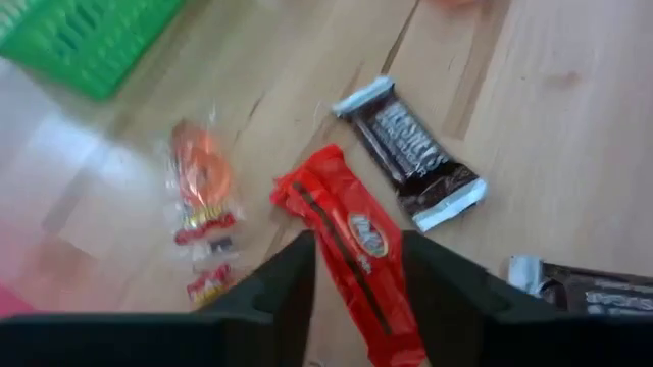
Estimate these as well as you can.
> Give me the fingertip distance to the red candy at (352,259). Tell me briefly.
Something like 9 mm.
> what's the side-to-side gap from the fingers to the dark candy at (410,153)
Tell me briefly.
Probably 24 mm to the right.
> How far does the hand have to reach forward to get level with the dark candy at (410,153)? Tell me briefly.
Approximately 39 mm.
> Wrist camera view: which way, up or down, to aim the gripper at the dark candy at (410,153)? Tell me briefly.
The answer is up.
